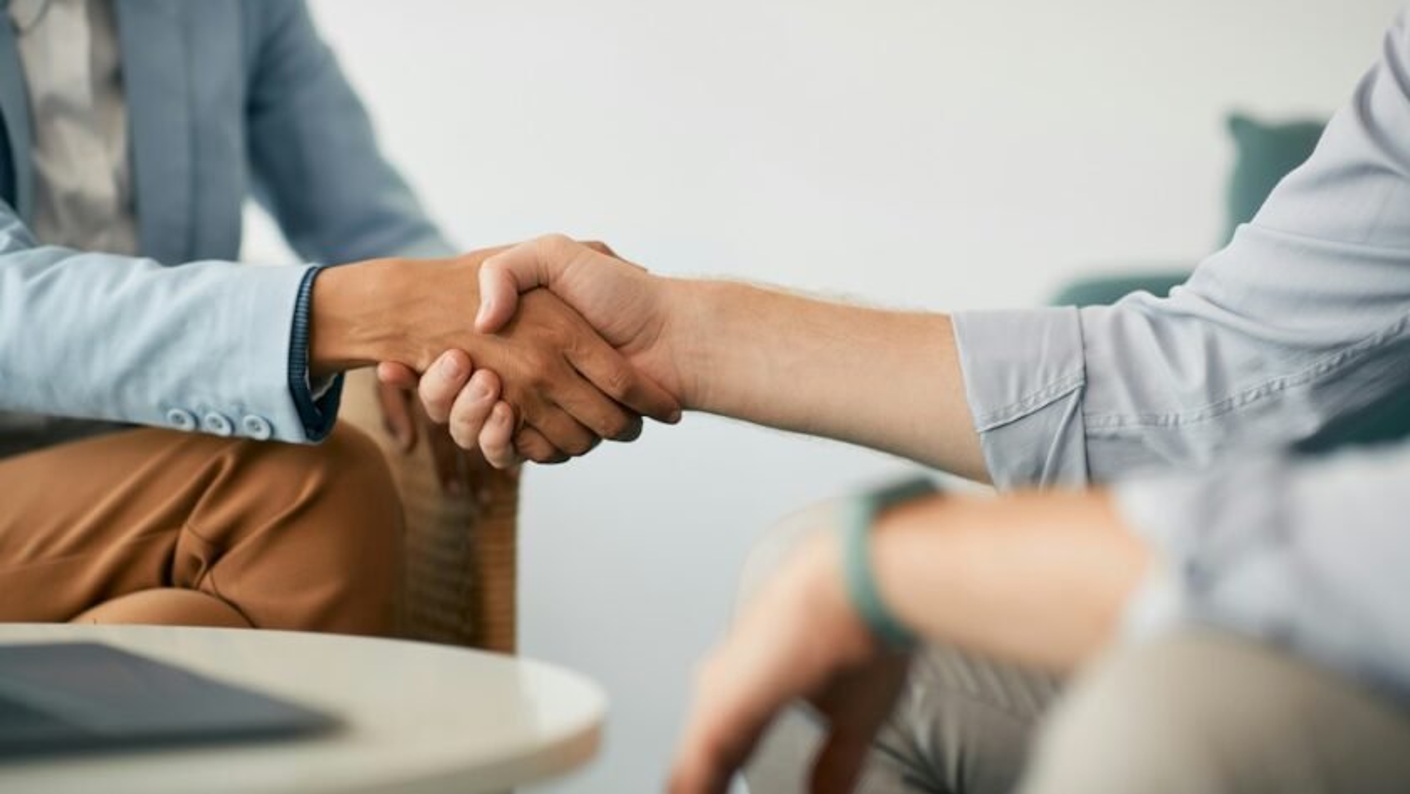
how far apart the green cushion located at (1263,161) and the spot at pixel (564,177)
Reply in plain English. The distance of the green cushion located at (1263,161) from the spot at pixel (564,177) is about 0.78 m.
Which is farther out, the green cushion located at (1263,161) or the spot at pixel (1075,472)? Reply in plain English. Of the green cushion located at (1263,161) and the spot at pixel (1075,472), the one with the larger depth is the green cushion located at (1263,161).
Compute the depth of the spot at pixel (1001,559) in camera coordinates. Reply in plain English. From the viewpoint of this photo, the spot at pixel (1001,559) is 0.98 m away.
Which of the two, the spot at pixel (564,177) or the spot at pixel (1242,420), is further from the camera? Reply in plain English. From the camera's viewpoint, the farther of the spot at pixel (564,177) and the spot at pixel (1242,420) is the spot at pixel (564,177).
